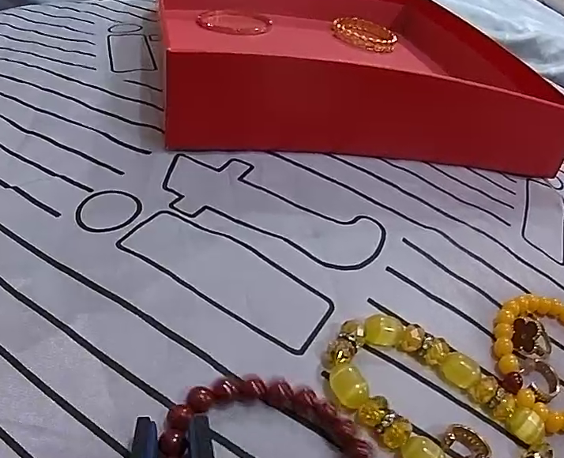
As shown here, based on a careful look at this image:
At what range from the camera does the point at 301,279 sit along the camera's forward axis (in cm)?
17.2

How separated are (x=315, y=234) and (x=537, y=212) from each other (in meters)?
0.142

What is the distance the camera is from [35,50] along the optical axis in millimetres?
298

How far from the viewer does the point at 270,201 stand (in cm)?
20.1

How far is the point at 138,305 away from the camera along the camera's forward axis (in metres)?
0.149

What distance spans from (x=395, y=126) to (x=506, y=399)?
5.36 inches

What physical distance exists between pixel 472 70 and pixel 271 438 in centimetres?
33.2

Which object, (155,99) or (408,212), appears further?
(155,99)

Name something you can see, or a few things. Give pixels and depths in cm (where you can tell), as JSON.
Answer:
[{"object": "grey line-patterned bedspread", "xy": [29, 283], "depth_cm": 14.6}, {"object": "dark red bead bracelet", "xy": [300, 407]}]

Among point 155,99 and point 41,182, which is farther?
point 155,99

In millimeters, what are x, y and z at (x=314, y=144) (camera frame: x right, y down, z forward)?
(16, -40, 231)

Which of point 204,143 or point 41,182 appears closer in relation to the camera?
point 41,182

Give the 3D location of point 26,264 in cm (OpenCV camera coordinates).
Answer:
(-8.8, 1.1, 15.2)

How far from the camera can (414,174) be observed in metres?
0.240

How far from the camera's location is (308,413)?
132 mm

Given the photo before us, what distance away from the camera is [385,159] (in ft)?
0.806

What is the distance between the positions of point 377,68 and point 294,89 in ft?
0.130

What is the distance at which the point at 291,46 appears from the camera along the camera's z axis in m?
0.353
